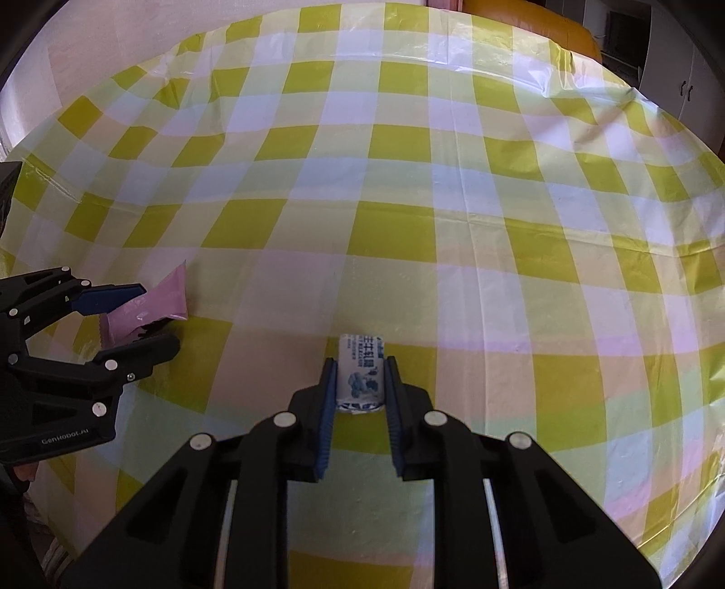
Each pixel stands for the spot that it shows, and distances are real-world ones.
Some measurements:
What is the direct line distance between point (177, 350) and point (510, 341)? A rough figure will do. Say it as you would aloud.
One hundred ninety-one millimetres

What is the direct line distance between point (549, 435) and point (242, 103)? A rough figure will do. Say it as you would aloud.
Four hundred nineteen millimetres

What is the direct line distance between point (167, 132) and point (148, 168)? A rough figure will do. Say it as you would aloud.
Sixty-six millimetres

Which is closer: point (242, 103), point (549, 435)?
Point (549, 435)

Which object lies further away from the lens, point (148, 168) or point (280, 246)?
Point (148, 168)

point (177, 350) further than 200 millimetres from cam
No

